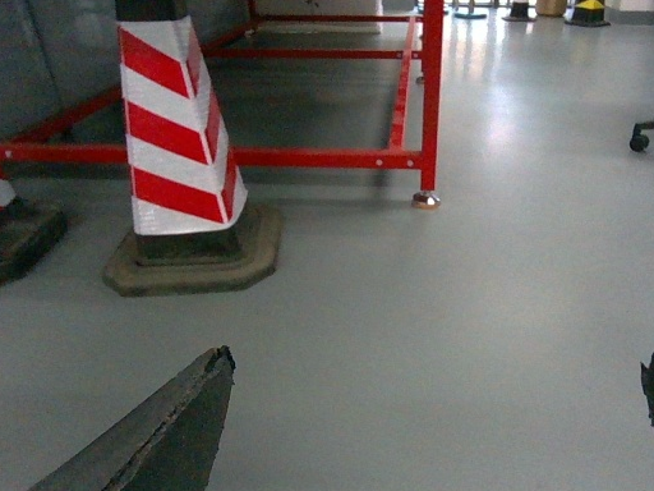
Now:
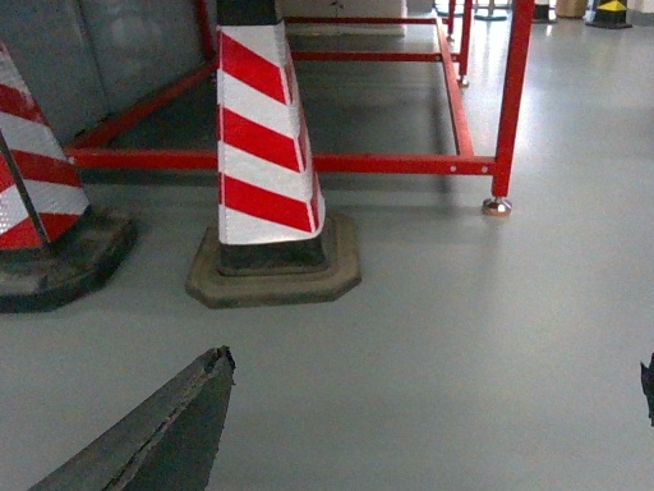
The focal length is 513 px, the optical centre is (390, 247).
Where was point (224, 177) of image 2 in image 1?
[133, 169]
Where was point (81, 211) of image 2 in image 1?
[4, 203]
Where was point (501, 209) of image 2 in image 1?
[430, 202]
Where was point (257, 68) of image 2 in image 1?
[158, 63]
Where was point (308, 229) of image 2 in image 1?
[220, 220]
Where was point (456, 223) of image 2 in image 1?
[383, 216]
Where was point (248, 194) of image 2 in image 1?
[158, 186]
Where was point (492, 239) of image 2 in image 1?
[417, 232]
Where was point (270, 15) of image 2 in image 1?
[168, 12]
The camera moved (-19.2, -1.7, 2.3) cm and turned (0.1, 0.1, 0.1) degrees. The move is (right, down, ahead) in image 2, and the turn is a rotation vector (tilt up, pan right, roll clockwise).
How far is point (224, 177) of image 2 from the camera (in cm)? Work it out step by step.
Match in image 1: (133, 169)
Lens distortion: small
With the camera's turn undone = (133, 169) rotated by (-0.1, -0.1, -0.1) degrees = (132, 170)
Shift in x = 132 - 224 = -92 px
Pixels from centre = 132 - 390 = -258 px
Depth = (focal length × move right - pixels from centre × move ahead) / shift = (513 × (-19.2) - (-258) × 2.3) / (-92) = (-9849.6 - (-593.4)) / (-92) = -9256.2 / (-92) = 100.6 cm
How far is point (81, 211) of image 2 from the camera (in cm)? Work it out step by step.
Match in image 1: (4, 203)
Lens distortion: small
With the camera's turn undone = (4, 203) rotated by (-0.1, -0.1, -0.1) degrees = (3, 205)
Shift in x = 3 - 81 = -78 px
Pixels from centre = 3 - 390 = -387 px
Depth = (focal length × move right - pixels from centre × move ahead) / shift = (513 × (-19.2) - (-387) × 2.3) / (-78) = (-9849.6 - (-890.1)) / (-78) = -8959.5 / (-78) = 114.9 cm
